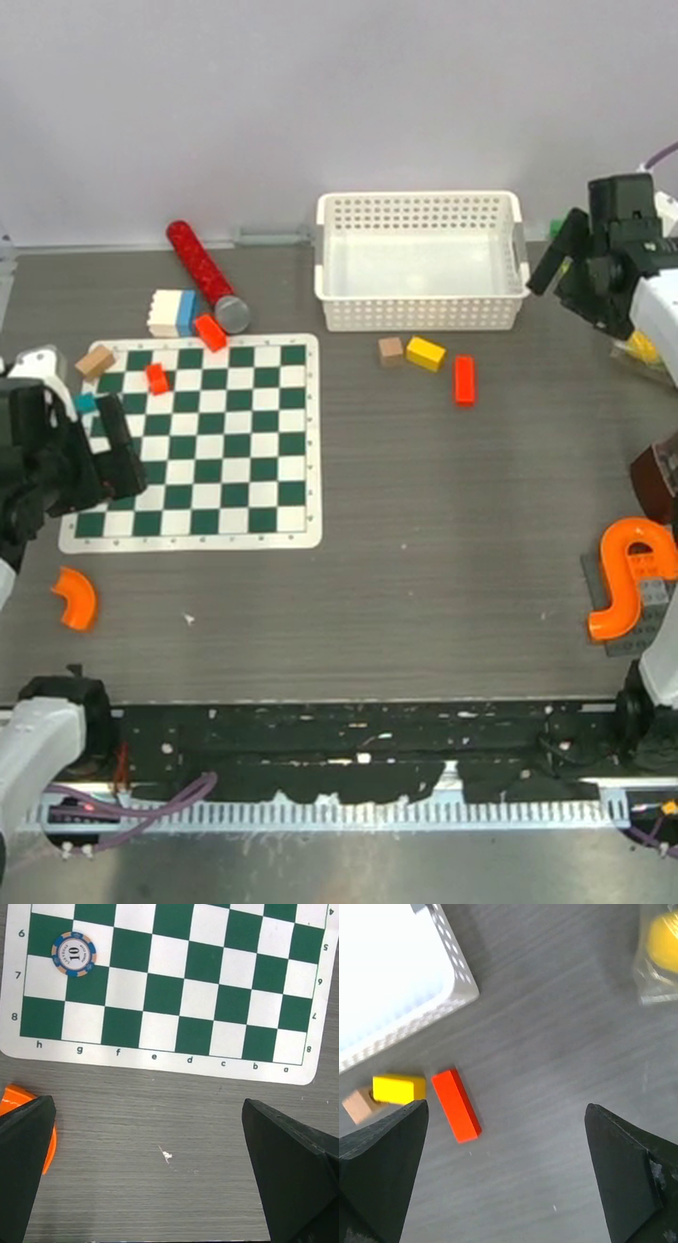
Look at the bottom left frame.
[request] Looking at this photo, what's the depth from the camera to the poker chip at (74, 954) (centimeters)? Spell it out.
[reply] thirty centimetres
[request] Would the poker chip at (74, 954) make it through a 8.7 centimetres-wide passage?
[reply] yep
